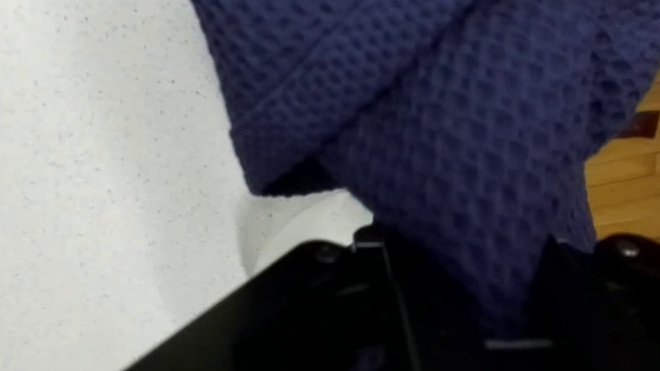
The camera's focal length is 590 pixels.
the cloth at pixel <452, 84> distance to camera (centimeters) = 12
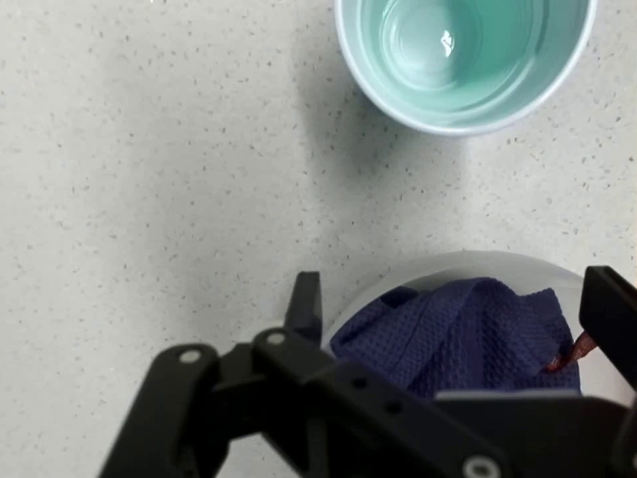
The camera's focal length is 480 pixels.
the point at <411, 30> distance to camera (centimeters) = 28
